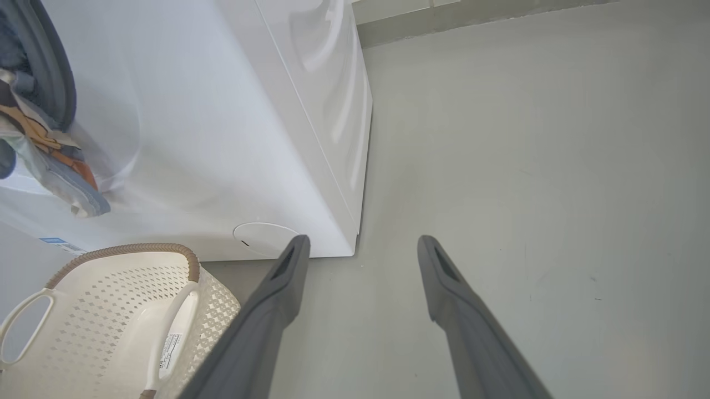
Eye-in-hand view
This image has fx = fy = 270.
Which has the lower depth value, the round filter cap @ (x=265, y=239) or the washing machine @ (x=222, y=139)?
The closer one is the washing machine.
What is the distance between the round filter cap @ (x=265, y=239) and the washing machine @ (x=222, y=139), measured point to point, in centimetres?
They're about 18.4cm apart.
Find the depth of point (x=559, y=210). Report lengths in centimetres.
It's about 37.3cm away.
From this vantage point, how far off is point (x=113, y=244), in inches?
The depth is 17.7in.
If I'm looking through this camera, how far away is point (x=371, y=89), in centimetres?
Somewhere near 67.3cm.
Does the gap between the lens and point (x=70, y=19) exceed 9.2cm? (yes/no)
Yes.
